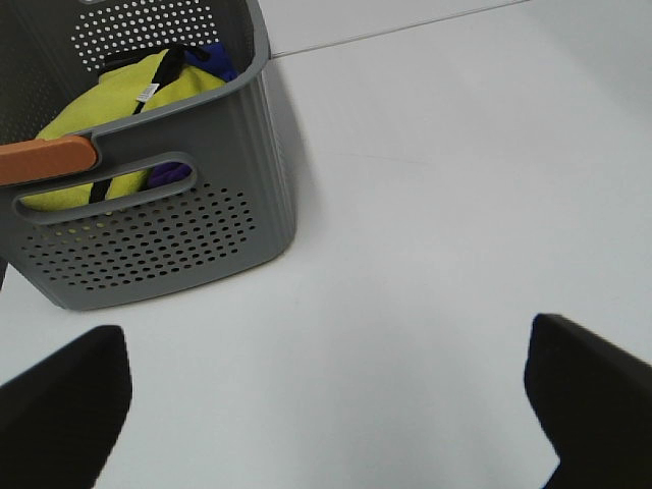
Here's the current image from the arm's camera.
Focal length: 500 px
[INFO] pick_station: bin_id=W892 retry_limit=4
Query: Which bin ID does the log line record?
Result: The bin ID is W892.
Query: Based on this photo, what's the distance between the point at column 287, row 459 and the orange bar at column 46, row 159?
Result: about 22.9 centimetres
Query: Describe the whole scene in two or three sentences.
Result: A grey plastic basket holding yellow, black and dark blue or purple fabric sits at the upper left on a pale, smooth surface. An orange piece is on the basket's near side, by the left edge of the view. Two dark gripper fingers reach in from the lower corners, and the surface between them is empty.
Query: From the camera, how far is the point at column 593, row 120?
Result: about 48.6 centimetres
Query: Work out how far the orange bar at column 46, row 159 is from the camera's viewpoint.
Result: about 27.5 centimetres
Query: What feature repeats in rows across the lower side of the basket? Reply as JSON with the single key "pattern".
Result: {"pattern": "small slotted holes"}
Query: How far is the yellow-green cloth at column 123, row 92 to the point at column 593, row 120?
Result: about 43.7 centimetres
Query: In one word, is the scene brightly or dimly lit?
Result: Brightly
